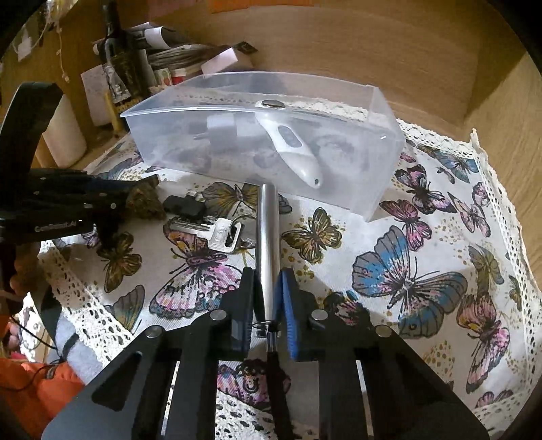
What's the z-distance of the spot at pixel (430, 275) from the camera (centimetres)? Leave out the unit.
11.6

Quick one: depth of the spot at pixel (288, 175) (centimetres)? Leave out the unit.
15.8

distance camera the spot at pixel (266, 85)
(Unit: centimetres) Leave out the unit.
24.5

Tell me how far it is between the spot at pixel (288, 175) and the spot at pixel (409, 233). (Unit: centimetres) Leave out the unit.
11.2

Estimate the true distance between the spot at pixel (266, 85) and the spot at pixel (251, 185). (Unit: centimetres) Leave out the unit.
17.2

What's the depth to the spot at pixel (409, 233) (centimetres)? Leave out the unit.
14.4

